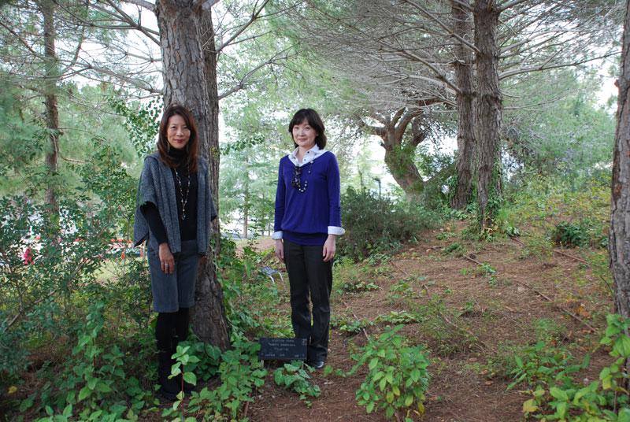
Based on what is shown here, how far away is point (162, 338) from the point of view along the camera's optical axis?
284 cm

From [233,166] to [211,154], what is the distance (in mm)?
15899

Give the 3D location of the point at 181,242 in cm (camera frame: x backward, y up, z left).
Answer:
(-280, -18, 77)

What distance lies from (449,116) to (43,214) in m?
13.3

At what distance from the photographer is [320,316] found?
10.7 ft

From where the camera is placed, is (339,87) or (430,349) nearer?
(430,349)

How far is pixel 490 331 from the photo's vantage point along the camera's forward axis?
374 centimetres

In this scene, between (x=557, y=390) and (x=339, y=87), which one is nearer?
(x=557, y=390)

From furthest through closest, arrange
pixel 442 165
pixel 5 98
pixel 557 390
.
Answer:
pixel 442 165
pixel 5 98
pixel 557 390

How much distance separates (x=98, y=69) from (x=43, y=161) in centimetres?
428

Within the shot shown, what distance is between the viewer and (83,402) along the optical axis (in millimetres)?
2637

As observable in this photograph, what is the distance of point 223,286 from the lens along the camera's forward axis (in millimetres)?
3291

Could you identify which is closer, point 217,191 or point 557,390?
point 557,390

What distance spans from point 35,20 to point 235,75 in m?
2.71

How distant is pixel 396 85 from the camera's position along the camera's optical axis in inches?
449

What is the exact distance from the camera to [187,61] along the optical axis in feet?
10.2

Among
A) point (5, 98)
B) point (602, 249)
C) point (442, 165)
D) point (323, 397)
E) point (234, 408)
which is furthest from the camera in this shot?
point (442, 165)

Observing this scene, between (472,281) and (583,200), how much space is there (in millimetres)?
3353

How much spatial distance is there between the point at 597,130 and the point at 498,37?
978cm

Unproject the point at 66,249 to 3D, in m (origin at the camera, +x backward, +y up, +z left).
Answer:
(-2.99, -0.24, 1.52)

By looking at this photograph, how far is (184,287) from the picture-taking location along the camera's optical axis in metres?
2.83

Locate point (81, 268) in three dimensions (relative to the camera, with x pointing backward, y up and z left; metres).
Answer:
(-2.91, -0.34, 1.39)

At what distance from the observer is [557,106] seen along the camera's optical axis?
1493 centimetres
